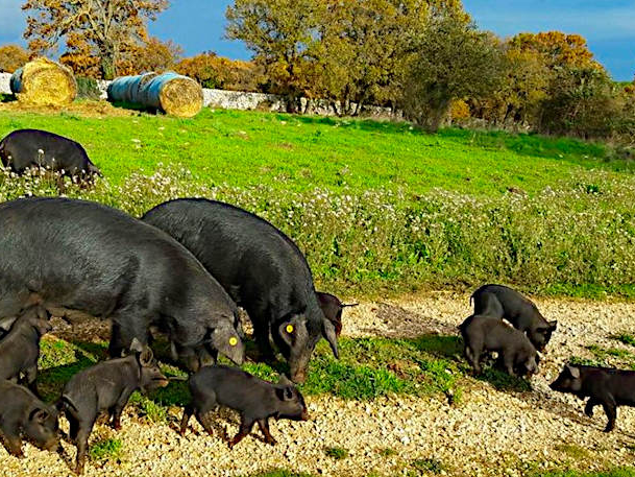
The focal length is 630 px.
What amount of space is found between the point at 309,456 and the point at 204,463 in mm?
886

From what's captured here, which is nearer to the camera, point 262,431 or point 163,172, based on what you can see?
point 262,431

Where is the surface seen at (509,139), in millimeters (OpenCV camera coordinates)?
(8450, -4367, 27993)

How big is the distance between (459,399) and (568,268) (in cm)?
543

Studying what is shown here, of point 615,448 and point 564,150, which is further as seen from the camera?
point 564,150

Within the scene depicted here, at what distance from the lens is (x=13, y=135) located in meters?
12.8

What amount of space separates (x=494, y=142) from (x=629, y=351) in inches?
753

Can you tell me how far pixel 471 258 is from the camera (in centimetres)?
1111

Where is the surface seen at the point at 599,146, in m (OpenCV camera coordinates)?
(12.69, -4.14, 28.75)

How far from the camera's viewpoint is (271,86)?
150 feet

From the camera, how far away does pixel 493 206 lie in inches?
504

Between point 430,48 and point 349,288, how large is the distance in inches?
838

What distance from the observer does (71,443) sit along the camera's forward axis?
5113mm

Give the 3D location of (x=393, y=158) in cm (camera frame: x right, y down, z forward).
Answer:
(248, -262, 2063)

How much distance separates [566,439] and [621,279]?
20.0 ft

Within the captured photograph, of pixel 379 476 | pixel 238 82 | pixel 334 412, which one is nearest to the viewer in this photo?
pixel 379 476

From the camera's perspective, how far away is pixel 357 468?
5.30m

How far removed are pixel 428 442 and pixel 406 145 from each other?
18.5m

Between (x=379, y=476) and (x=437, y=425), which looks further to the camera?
(x=437, y=425)

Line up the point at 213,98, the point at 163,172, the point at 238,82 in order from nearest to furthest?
the point at 163,172 → the point at 213,98 → the point at 238,82

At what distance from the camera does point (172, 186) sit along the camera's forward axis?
1142cm

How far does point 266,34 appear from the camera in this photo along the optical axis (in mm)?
45268

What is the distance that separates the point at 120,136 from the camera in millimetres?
19374
